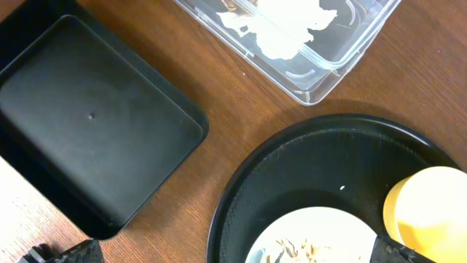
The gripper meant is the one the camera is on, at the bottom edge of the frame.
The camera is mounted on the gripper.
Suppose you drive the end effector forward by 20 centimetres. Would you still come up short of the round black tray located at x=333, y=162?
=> yes
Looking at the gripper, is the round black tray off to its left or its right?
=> right
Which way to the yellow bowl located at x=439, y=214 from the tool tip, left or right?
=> right
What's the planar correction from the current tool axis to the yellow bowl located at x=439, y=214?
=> right 25.7 centimetres, down 15.3 centimetres
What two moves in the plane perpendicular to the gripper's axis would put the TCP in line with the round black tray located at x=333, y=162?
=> right 12.3 centimetres, down 9.8 centimetres
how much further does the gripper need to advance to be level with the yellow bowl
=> roughly 21.3 centimetres
